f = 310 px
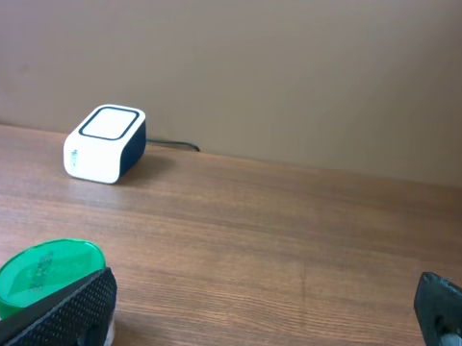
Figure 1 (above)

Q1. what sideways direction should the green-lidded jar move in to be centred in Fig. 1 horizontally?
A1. right

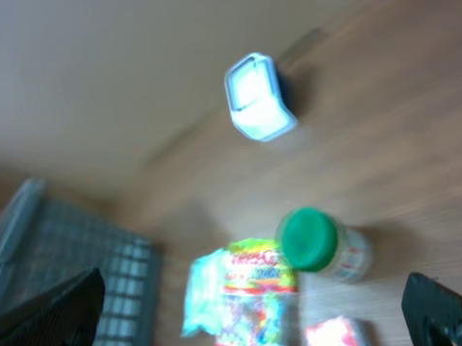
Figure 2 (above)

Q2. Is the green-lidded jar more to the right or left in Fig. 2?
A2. right

